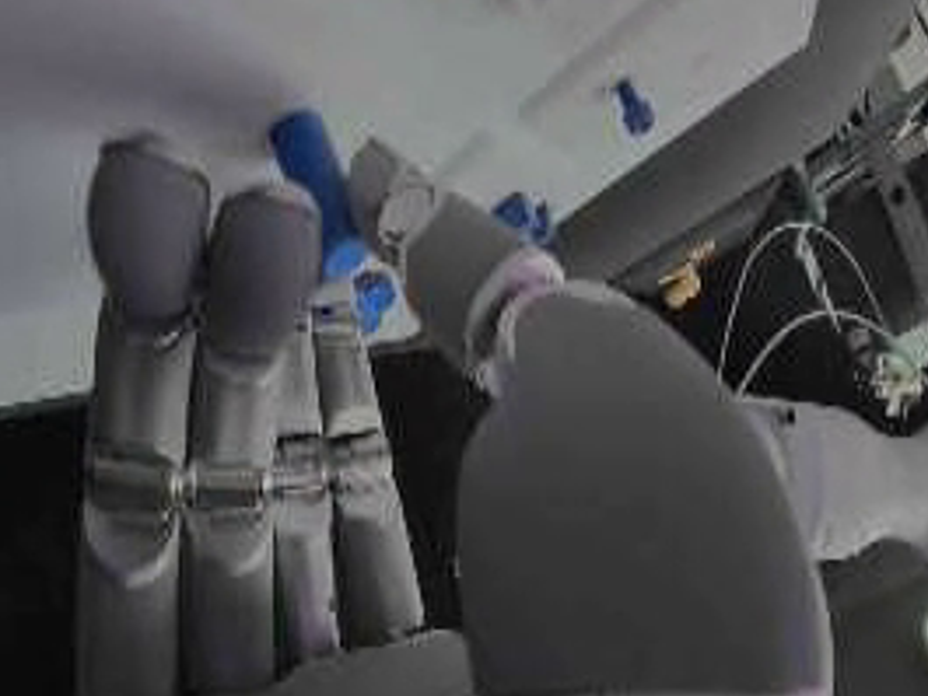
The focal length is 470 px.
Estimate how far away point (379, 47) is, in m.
0.130
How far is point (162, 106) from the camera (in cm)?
10.9
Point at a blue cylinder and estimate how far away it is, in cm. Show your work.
Pixel: (302, 148)
Endpoints: (291, 117), (351, 270)
Size in the image = √((351 − 291)² + (270 − 117)²) = 164 px
Actual size ≈ 4.4 cm
Depth = focal length × actual size / size in the image = 470 × 4.4 / 164 = 12.6 cm
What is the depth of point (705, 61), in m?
0.201
